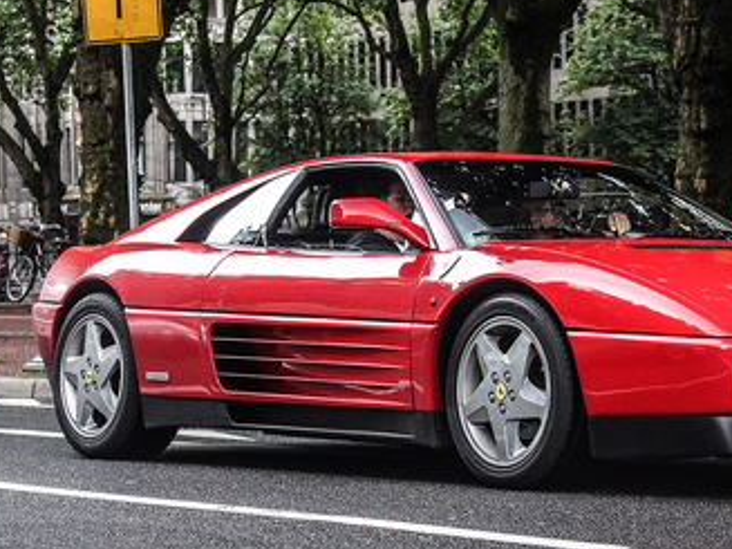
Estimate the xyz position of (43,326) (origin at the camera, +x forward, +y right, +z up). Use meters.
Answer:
(9.74, -1.59, -0.26)

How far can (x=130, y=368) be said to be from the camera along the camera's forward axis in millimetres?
9076

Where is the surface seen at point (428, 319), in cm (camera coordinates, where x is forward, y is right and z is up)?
(761, 25, -18)

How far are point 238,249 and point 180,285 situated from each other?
34 centimetres

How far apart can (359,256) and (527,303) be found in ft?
3.61

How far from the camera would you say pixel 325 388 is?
806cm

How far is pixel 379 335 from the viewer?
7.83 metres

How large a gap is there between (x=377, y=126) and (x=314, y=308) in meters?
45.3

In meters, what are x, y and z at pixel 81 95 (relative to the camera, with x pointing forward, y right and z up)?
(17.62, -2.54, 1.60)

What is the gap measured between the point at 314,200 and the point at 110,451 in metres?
1.58

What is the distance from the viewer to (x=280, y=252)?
28.0 feet

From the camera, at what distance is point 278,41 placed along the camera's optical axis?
153 feet

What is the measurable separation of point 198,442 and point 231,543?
4.28m

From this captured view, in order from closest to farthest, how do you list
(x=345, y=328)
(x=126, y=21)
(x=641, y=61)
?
(x=345, y=328), (x=126, y=21), (x=641, y=61)

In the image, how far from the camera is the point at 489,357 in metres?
7.35

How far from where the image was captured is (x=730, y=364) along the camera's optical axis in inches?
258

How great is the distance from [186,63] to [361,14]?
2750cm

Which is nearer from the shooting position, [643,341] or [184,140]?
[643,341]

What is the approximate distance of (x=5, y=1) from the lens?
38958 millimetres

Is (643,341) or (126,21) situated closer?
(643,341)

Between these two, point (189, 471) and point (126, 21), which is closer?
point (189, 471)

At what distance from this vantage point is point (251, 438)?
10635 mm

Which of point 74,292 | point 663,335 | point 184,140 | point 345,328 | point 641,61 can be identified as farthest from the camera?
point 641,61
